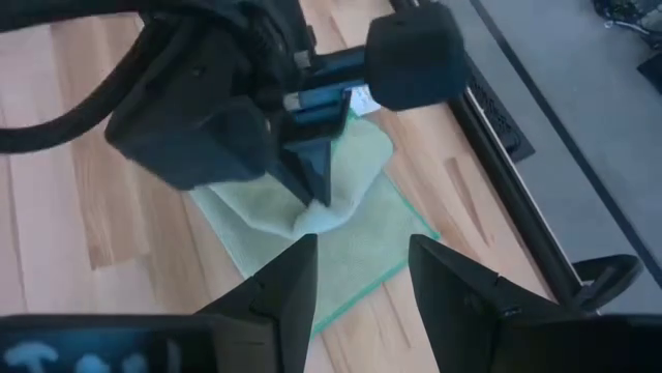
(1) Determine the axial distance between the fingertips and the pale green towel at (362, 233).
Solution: 19.7cm
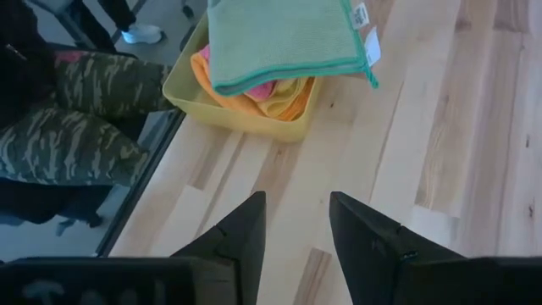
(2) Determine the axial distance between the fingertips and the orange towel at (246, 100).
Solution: 25.1cm
